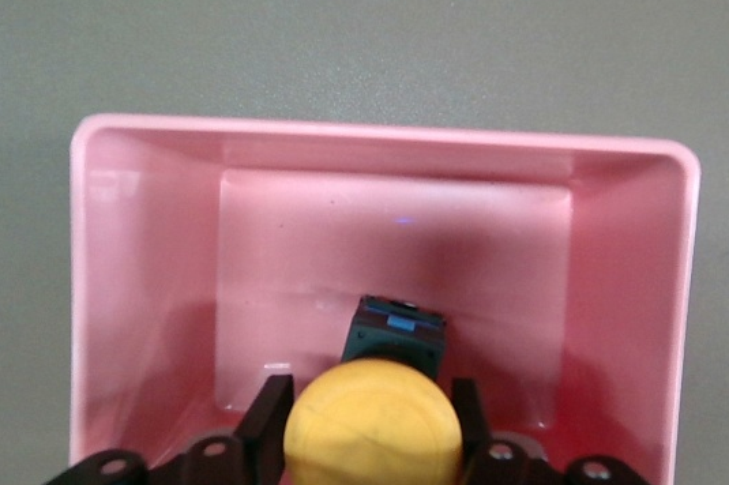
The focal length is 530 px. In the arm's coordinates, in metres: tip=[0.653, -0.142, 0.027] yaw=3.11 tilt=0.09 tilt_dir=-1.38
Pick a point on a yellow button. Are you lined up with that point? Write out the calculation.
Yellow button: at (374, 446)
Going straight down, the gripper lands at: (374, 407)
Error right in the picture: about 0.004 m
Error up in the picture: about 0.011 m, after correcting for the viewing angle (in raw pixels, the point is below the landing spot)
Picture right, in the arm's axes = (cos(yaw), sin(yaw)) = (cos(3.11), sin(3.11)) = (-1.000, 0.032)
Picture up, in the arm's axes = (-sin(yaw), cos(yaw)) = (-0.032, -1.000)
Move = error right * picture right + error up * picture up = 0.004 * (-1.000, 0.032) + 0.011 * (-0.032, -1.000) = (-0.004, -0.011) m
Target = tip + move = (0.653, -0.142) + (-0.004, -0.011) = (0.649, -0.153) m
Length of the move = sqrt((-0.004)^2 + (-0.011)^2) = 0.012 m
Lined up (within 0.02 m)? 0.012 < 0.02, so yes
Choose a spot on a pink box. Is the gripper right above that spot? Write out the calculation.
Pink box: at (147, 241)
Going straight down, the gripper lands at: (374, 407)
Error right in the picture: about -0.061 m
Error up in the picture: about 0.054 m
Picture right, in the arm's axes = (cos(yaw), sin(yaw)) = (cos(3.11), sin(3.11)) = (-1.000, 0.032)
Picture up, in the arm's axes = (-sin(yaw), cos(yaw)) = (-0.032, -1.000)
Move = error right * picture right + error up * picture up = -0.061 * (-1.000, 0.032) + 0.054 * (-0.032, -1.000) = (0.059, -0.056) m
Target = tip + move = (0.653, -0.142) + (0.059, -0.056) = (0.712, -0.198) m
Length of the move = sqrt(0.059^2 + (-0.056)^2) = 0.081 m
Lined up (within 0.02 m)? 0.081 >= 0.02, so no
